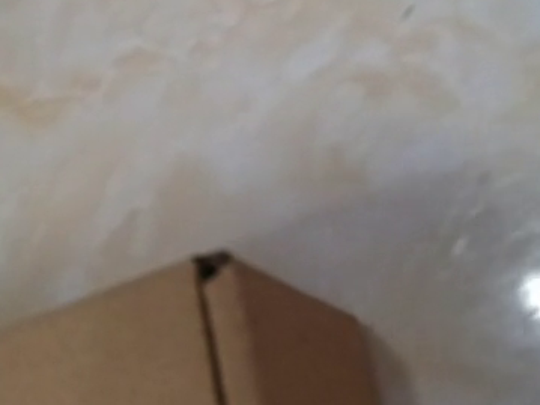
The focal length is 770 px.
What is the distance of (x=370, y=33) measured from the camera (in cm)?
15.9

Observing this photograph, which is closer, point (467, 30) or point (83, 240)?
point (467, 30)

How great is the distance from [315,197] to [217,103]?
35 millimetres

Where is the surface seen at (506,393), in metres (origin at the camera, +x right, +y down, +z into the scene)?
(0.040, 0.032, 0.126)

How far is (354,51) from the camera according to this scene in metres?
0.159

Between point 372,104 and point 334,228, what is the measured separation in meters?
0.026

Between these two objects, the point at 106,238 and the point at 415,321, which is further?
the point at 106,238

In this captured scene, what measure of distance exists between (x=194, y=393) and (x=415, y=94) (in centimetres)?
7.7

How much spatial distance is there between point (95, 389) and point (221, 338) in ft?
0.066

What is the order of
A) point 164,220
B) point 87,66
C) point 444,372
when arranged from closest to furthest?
point 444,372 → point 164,220 → point 87,66

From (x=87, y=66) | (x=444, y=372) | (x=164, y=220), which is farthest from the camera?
(x=87, y=66)

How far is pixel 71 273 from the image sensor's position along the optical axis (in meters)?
0.180

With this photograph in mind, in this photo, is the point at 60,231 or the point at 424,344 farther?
the point at 60,231

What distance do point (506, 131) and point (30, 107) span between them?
128 millimetres

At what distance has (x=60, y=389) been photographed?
0.110 meters

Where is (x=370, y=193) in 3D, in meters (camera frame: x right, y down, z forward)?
(0.020, -0.002, 0.149)

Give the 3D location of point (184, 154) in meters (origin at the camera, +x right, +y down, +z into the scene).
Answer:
(-0.019, -0.011, 0.173)

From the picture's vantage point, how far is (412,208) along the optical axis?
0.471 ft

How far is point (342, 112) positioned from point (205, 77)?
0.122 ft

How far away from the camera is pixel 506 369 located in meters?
0.127

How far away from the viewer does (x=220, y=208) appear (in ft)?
0.539

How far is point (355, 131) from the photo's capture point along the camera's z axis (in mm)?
154

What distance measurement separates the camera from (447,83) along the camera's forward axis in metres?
0.147
